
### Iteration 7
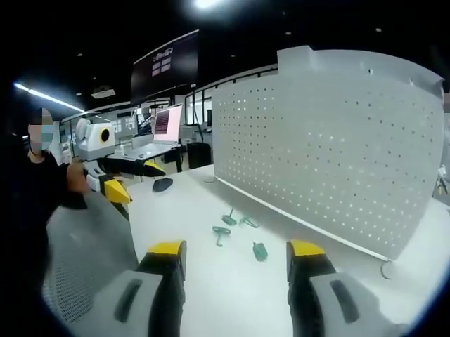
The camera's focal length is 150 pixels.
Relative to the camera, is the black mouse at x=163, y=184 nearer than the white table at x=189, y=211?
Nope


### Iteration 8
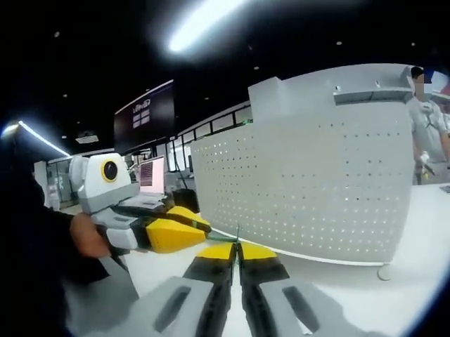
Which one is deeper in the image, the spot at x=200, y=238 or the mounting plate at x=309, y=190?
The mounting plate at x=309, y=190

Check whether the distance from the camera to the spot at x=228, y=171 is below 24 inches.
Yep


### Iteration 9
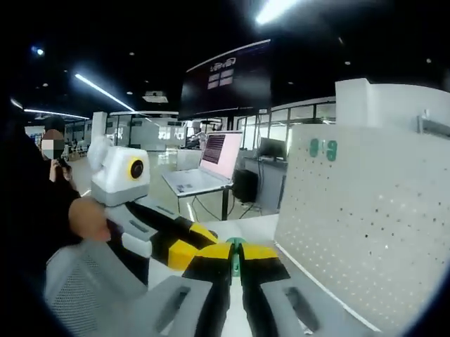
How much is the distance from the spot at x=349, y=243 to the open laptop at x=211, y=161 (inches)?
28.8 inches


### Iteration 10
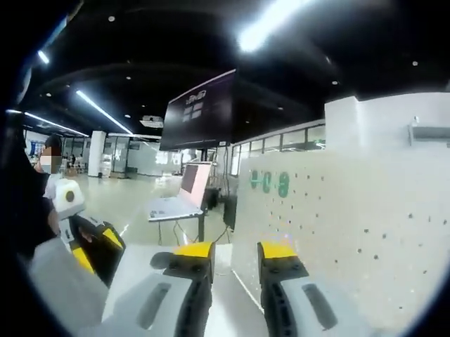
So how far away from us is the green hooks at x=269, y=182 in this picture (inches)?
11.3 inches

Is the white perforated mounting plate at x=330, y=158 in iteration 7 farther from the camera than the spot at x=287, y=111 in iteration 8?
Nope

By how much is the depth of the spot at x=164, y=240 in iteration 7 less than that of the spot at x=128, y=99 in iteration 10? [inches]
92.0 inches

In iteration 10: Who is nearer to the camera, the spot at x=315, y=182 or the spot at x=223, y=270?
The spot at x=315, y=182

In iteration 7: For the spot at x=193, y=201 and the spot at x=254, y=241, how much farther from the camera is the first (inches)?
6.6 inches

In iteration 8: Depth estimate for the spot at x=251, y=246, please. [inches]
3.8 inches

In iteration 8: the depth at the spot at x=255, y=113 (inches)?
116.6 inches

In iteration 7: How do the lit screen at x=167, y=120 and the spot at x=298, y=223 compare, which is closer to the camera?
The spot at x=298, y=223

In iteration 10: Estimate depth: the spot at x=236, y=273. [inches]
15.2 inches

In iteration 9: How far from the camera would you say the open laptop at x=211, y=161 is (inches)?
31.9 inches

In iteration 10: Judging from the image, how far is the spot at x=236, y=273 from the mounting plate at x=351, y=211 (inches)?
15.4 inches

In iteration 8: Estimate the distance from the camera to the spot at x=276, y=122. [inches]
13.0 inches

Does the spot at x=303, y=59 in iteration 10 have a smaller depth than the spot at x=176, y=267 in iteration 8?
Nope

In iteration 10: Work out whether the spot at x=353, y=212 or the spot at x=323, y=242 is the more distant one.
The spot at x=323, y=242

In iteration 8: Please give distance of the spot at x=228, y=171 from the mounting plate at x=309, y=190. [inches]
10.0 inches

